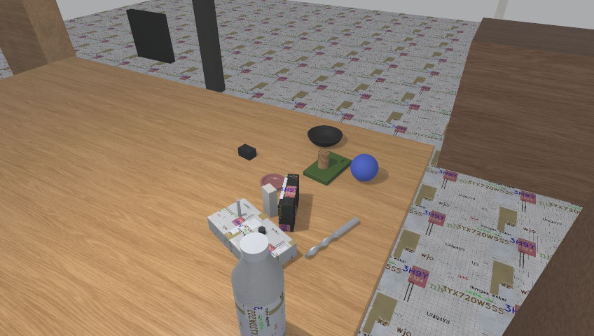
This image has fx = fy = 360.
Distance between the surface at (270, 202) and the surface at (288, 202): 5.1 centimeters
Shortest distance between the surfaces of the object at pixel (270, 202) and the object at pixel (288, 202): 0.9 centimeters
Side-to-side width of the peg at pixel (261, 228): 1.2 centimeters
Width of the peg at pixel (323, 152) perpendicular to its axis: 2.3 centimeters
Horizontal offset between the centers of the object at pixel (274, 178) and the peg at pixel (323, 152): 11.7 centimeters
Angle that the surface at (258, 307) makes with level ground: 90 deg
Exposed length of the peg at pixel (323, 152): 3.6 centimeters
